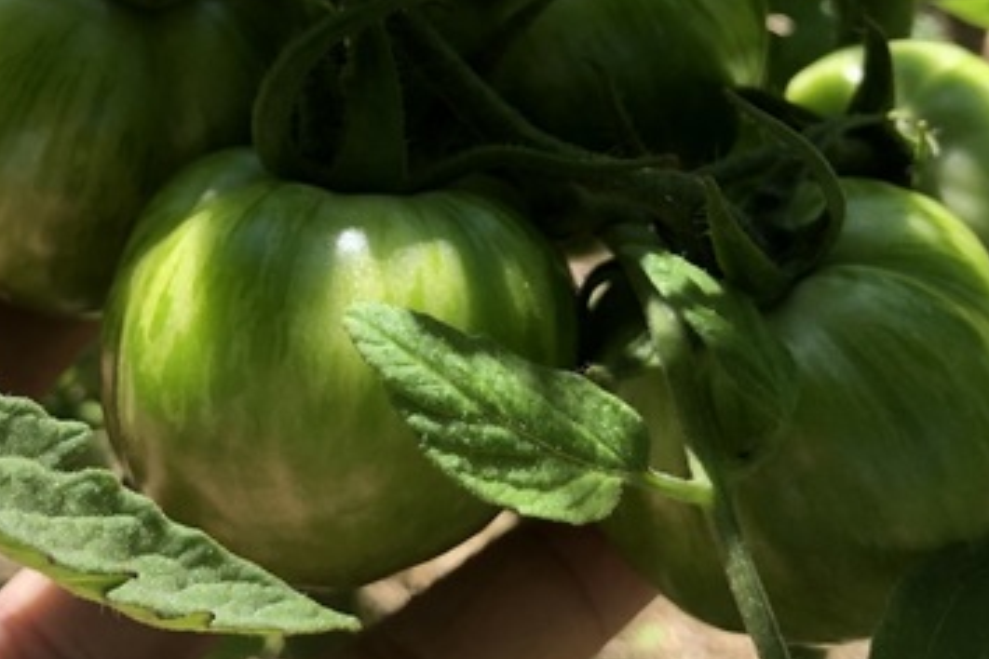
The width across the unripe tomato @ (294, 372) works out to 6.5 cm.
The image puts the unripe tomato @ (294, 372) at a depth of 38.1 cm.
